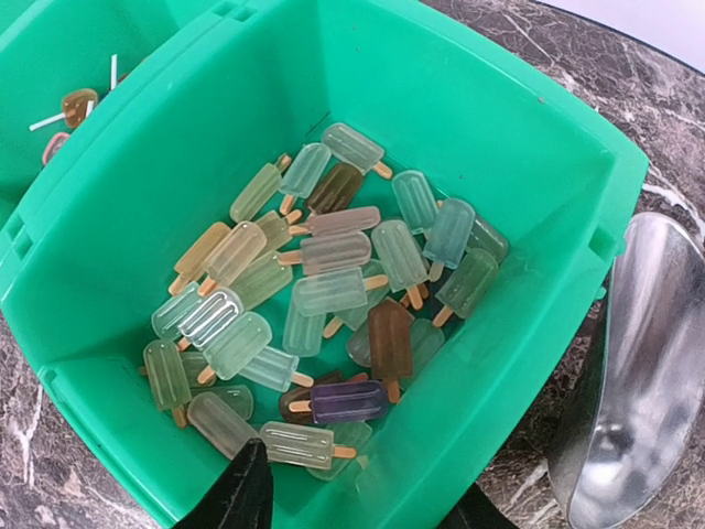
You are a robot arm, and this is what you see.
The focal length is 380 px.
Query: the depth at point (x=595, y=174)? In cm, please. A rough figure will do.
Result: Maybe 8 cm.
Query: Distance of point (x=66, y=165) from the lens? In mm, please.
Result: About 80 mm from the camera.
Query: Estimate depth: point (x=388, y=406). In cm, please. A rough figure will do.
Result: The camera is 13 cm from point (x=388, y=406).
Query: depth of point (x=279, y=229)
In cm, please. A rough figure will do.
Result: About 15 cm from the camera.
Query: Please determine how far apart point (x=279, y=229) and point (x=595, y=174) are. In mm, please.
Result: 113 mm
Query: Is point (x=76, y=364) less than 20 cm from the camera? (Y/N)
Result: Y
